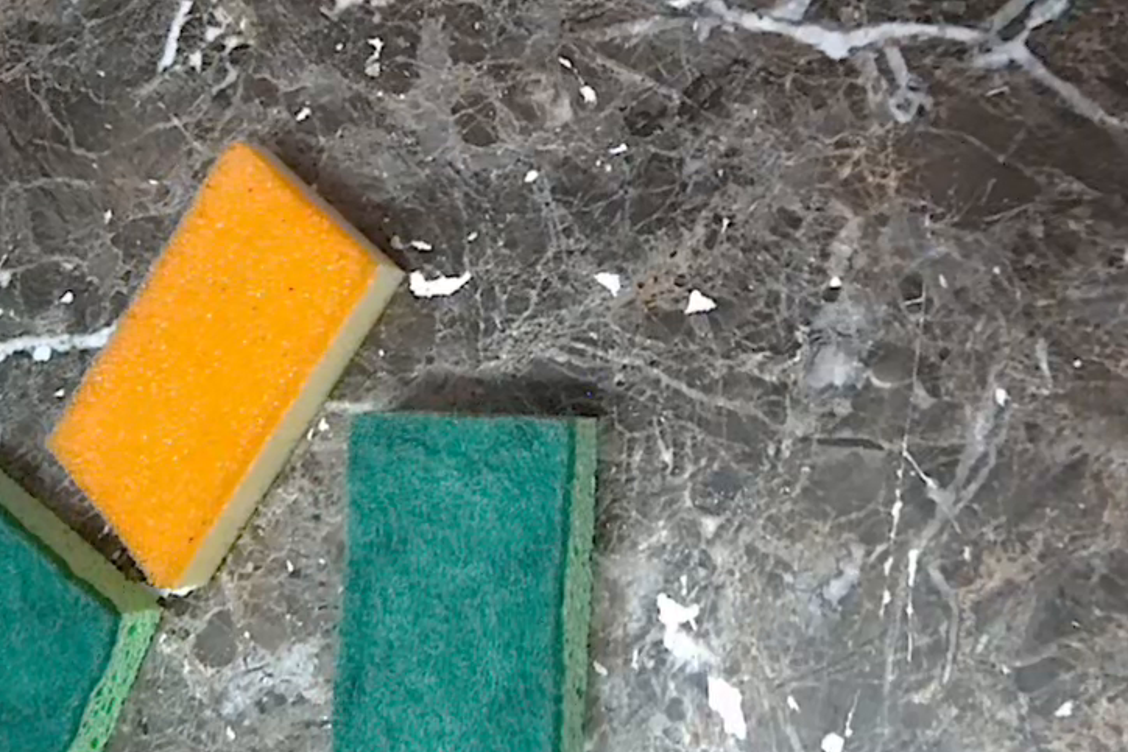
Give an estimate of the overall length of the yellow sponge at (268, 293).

The true length of the yellow sponge at (268, 293), not its pixel size, is 0.119 m.

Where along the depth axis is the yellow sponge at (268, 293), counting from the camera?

The estimated depth of the yellow sponge at (268, 293) from the camera is 0.327 m.

